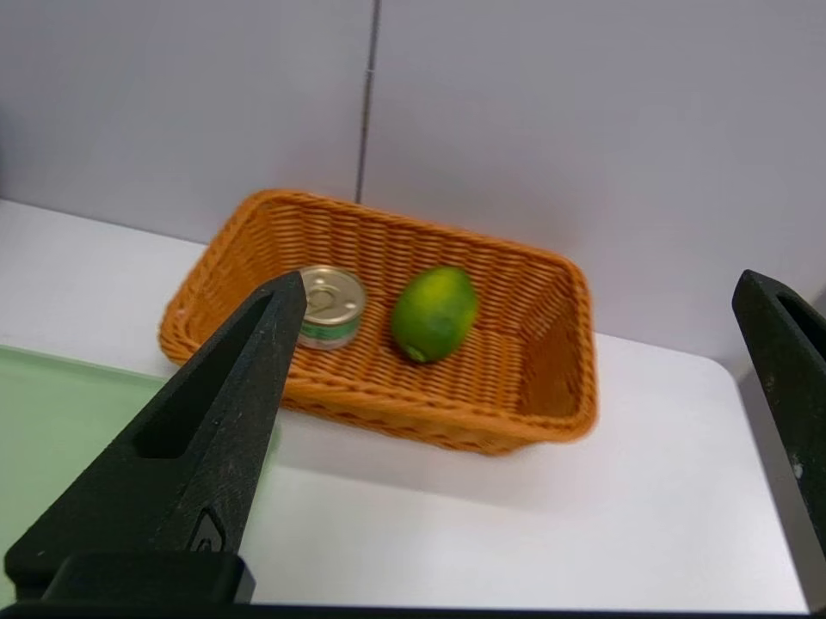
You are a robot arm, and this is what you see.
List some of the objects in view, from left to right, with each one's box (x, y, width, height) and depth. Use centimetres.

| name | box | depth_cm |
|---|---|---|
| orange wicker basket | [159, 190, 438, 265] | 48.9 |
| tin can | [298, 266, 69, 84] | 45.2 |

